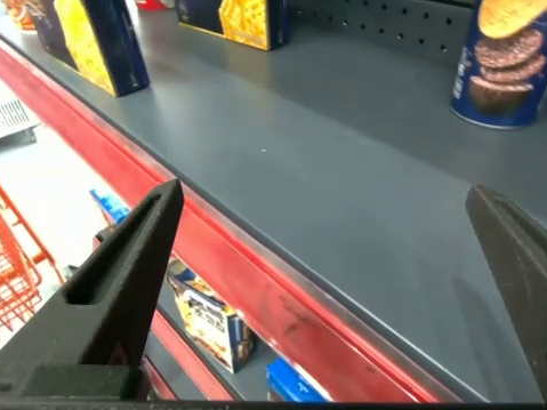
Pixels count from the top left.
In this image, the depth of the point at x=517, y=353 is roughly 139 mm.
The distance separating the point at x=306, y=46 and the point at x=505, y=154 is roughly 221 mm.
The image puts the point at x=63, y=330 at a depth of 72 mm.
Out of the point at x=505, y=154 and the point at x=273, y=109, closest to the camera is the point at x=505, y=154.
